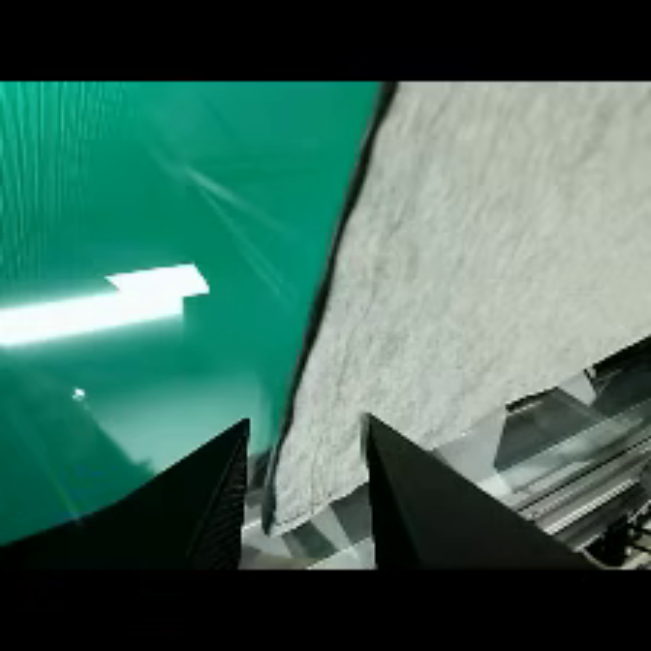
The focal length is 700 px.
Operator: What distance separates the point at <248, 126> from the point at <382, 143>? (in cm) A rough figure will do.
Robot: I get 5 centimeters.
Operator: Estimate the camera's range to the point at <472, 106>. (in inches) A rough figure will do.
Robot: About 8 inches from the camera.
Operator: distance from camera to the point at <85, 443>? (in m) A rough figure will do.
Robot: The camera is 0.22 meters from the point at <85, 443>.
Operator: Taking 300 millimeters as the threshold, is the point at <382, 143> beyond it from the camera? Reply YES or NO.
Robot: NO.
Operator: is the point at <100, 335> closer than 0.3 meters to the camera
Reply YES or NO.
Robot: YES.
